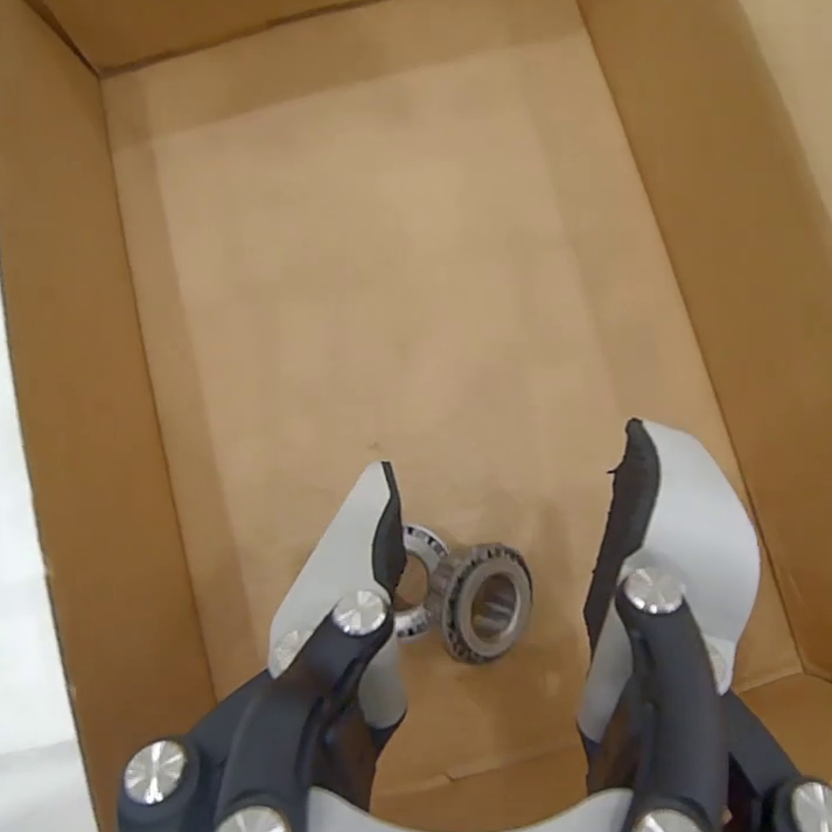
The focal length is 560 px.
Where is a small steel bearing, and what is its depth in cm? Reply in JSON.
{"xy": [482, 586], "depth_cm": 17.3}
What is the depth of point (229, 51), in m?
0.219
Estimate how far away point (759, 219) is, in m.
0.161
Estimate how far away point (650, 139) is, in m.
0.198
